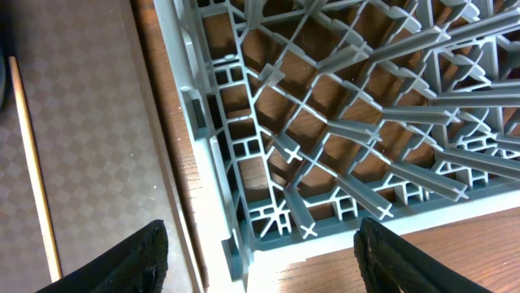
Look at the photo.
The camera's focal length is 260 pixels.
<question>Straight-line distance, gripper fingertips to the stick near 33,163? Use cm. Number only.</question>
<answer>26.4</answer>
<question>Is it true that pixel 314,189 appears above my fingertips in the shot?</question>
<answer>yes</answer>
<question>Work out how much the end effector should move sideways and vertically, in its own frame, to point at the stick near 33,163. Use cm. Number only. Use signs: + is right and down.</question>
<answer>(-21.5, 4.8)</answer>
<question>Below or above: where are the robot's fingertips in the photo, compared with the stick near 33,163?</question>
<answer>below</answer>
